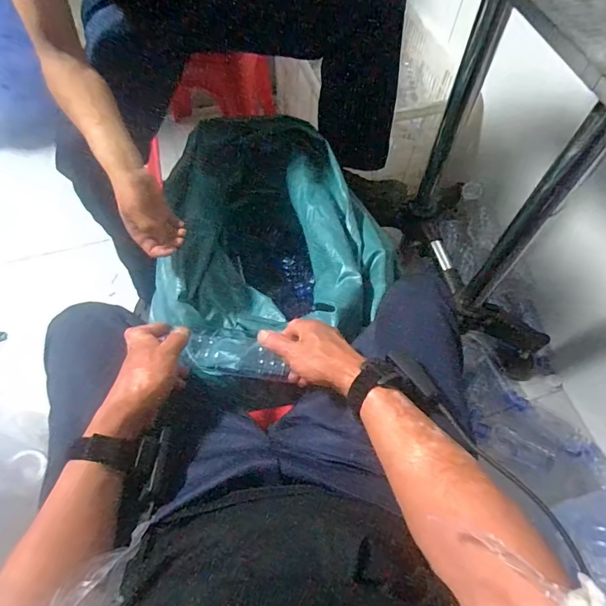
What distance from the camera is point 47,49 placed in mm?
633

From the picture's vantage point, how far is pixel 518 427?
3.344 feet

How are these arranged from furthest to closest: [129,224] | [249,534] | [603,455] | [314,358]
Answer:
[603,455] → [129,224] → [314,358] → [249,534]

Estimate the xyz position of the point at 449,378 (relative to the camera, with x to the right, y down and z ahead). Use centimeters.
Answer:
(33.9, 17.4, 95.2)

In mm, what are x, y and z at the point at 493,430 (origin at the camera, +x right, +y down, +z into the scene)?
(470, 313, 1018)

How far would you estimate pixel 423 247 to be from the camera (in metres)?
0.993

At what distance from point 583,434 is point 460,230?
60.0cm

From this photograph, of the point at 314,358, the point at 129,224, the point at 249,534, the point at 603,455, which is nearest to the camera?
the point at 249,534

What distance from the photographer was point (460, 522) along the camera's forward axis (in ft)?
1.070

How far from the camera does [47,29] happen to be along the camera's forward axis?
2.020ft

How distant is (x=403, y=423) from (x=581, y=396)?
2.943ft

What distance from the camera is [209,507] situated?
384 millimetres

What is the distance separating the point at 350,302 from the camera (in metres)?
0.607

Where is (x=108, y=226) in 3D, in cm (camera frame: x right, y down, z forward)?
(-41.1, -16.3, 89.1)

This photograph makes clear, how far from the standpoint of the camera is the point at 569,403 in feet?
3.481

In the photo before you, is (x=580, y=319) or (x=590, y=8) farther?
(x=580, y=319)

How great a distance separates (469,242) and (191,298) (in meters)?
0.805

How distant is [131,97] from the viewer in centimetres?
88.1

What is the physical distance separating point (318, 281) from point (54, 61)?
0.522 meters

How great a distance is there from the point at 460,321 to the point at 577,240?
1.065 ft

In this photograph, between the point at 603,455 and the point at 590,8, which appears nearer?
the point at 590,8

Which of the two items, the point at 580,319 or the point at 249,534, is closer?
the point at 249,534

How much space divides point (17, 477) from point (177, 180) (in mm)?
553
